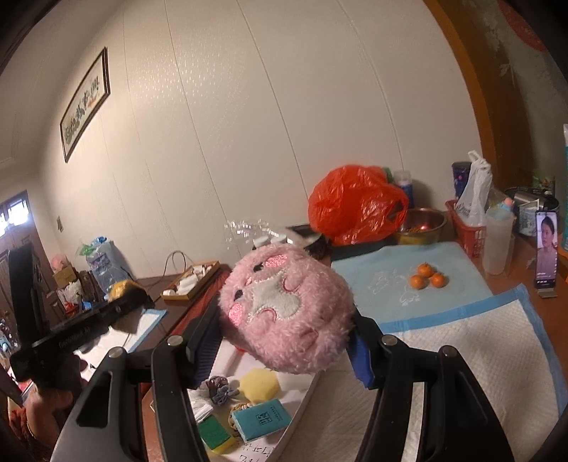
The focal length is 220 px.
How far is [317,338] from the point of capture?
0.266 ft

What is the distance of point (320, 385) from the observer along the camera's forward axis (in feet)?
0.962

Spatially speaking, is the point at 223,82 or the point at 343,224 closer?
the point at 343,224

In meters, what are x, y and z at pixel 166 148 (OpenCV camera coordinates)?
(-0.572, -0.453, 0.907)

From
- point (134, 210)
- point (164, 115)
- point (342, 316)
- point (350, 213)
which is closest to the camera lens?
point (342, 316)

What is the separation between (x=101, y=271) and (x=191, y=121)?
51.23 inches

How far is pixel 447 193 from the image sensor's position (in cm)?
65.8

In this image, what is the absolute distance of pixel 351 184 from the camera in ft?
1.842

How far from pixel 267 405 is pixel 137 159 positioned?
4.225ft

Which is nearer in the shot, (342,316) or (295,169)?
(342,316)

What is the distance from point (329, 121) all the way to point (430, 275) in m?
0.603

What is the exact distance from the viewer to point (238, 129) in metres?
0.789

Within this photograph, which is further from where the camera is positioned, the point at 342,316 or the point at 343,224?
the point at 343,224

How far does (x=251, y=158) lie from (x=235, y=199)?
0.196m

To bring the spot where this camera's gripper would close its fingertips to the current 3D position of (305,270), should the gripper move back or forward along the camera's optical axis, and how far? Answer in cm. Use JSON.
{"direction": "back", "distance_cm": 2.9}

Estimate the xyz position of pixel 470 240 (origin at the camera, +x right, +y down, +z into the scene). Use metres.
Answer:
(0.462, 0.002, 0.388)

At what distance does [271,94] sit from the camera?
698 mm

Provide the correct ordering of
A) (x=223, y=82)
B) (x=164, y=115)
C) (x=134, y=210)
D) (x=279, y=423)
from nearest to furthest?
(x=279, y=423)
(x=223, y=82)
(x=164, y=115)
(x=134, y=210)

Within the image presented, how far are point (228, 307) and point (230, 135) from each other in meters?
0.866

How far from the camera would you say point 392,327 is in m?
0.350

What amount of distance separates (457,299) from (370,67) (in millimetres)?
773

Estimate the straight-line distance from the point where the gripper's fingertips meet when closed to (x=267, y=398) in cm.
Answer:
25.1

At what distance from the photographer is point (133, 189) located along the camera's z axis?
1077 millimetres

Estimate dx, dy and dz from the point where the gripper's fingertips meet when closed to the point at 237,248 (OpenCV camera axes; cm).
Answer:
(-21.6, 0.2, 90.2)

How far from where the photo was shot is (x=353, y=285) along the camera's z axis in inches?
20.14

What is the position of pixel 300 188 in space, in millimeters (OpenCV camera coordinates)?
(69, -198, 832)

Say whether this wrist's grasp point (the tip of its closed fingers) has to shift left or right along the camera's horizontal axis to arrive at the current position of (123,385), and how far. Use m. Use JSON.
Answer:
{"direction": "left", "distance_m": 0.057}
